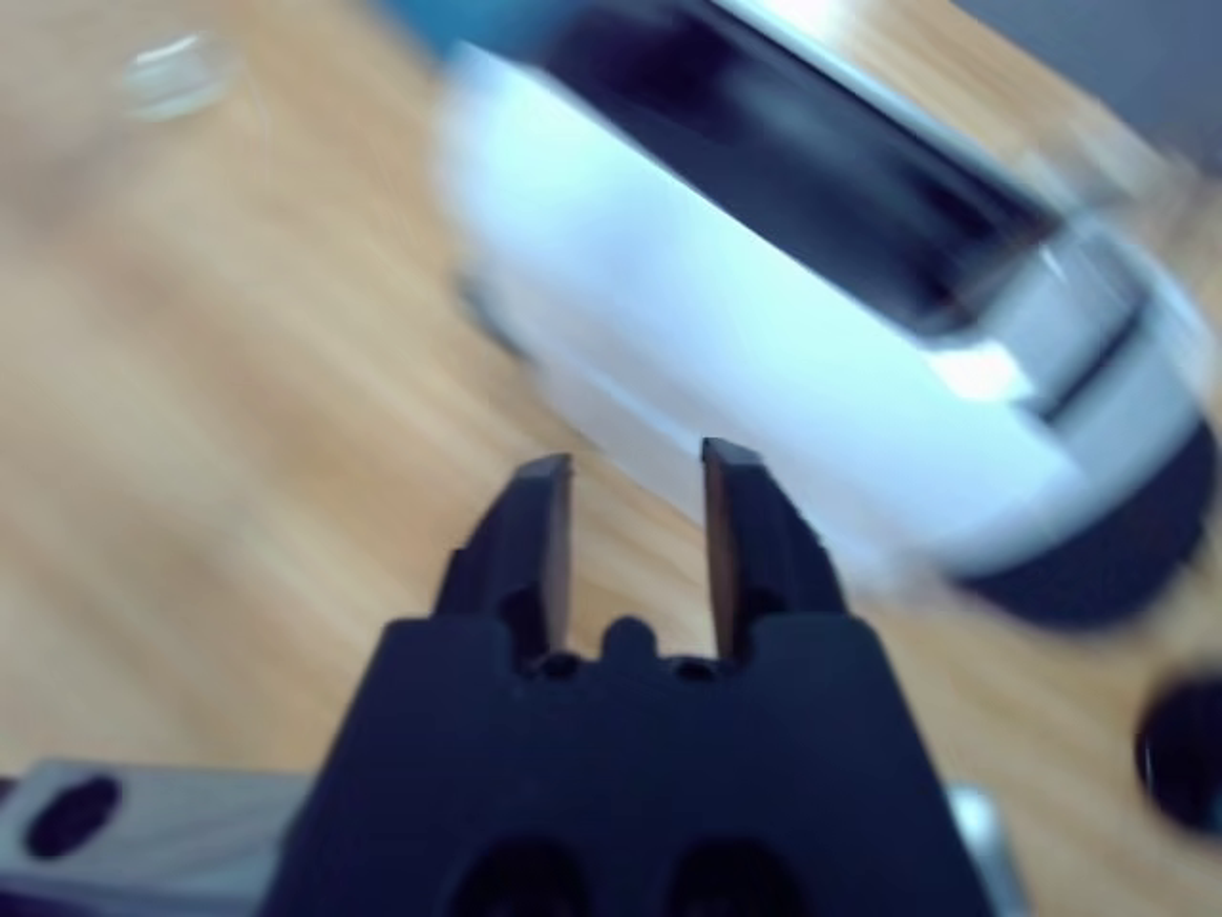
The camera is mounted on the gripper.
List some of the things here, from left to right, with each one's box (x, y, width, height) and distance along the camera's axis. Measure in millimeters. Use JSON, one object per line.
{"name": "clear glass object", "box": [0, 0, 239, 245], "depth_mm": 387}
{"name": "black round object", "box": [1134, 667, 88, 172], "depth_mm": 317}

